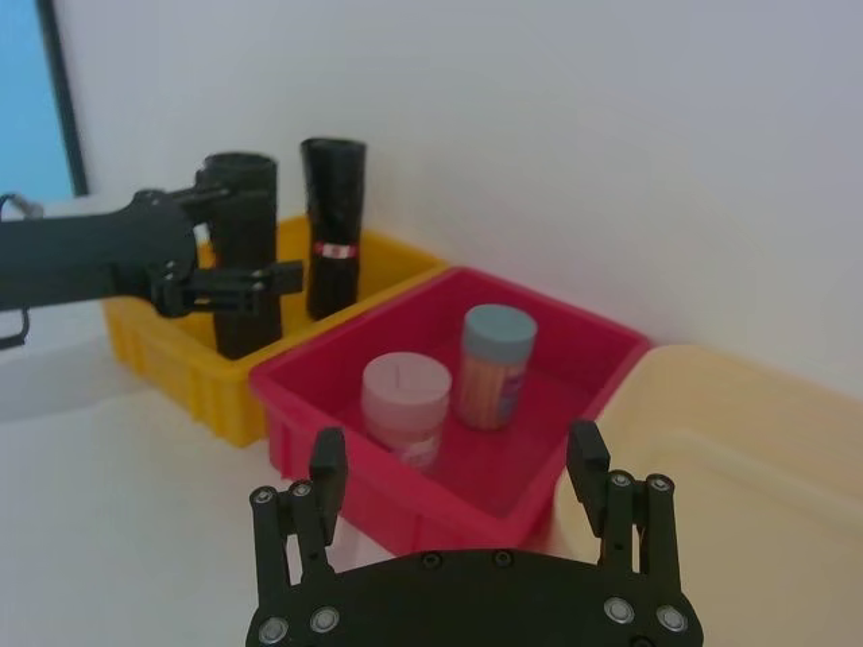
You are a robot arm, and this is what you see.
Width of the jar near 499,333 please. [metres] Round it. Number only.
0.04

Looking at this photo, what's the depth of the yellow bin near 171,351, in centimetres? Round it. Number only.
33

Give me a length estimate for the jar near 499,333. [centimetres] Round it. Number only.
9

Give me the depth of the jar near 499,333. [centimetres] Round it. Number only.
35

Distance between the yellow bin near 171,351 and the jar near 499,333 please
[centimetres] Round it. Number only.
21

